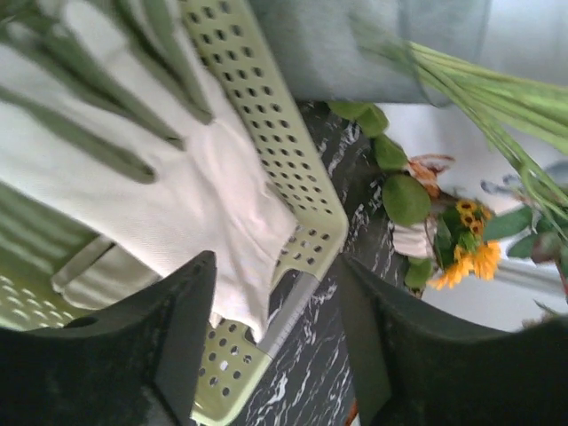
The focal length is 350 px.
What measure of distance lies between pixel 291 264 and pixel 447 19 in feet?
0.85

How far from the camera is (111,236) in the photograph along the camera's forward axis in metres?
0.20

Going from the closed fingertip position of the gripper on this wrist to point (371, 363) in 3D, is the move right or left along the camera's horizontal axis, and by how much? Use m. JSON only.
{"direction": "right", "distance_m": 0.026}

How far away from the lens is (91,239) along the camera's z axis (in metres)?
0.24

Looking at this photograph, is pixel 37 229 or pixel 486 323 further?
pixel 486 323

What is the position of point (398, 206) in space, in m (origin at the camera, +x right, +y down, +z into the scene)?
(0.189, -0.015, 0.545)

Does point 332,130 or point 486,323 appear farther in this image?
point 486,323

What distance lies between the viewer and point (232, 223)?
287mm

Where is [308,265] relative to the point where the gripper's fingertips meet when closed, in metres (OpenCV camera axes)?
(0.030, 0.028, 0.175)

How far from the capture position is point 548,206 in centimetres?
24.4

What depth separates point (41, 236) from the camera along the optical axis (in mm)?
218

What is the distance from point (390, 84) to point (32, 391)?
0.959 ft

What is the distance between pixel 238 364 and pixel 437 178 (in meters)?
0.44

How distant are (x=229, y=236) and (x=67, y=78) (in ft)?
0.51

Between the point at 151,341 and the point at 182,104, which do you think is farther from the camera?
the point at 182,104

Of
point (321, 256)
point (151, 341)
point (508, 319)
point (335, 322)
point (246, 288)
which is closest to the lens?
point (151, 341)

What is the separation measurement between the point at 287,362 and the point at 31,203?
35.7 centimetres

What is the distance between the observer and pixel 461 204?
54.9cm

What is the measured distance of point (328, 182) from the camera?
300mm

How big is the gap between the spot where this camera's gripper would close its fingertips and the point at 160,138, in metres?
0.12

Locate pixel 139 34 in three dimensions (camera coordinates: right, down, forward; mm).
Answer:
(-76, -101, 192)

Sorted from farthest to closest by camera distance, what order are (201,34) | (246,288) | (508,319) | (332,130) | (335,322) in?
(508,319), (335,322), (332,130), (246,288), (201,34)

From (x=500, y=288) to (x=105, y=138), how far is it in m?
0.75

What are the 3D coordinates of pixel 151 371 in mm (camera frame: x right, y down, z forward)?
(-28, 34, 76)

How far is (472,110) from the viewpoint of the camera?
0.25 m

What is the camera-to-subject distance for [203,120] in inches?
9.29

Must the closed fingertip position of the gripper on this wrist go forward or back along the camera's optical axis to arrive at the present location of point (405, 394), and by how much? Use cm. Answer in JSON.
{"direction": "back", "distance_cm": 8.0}
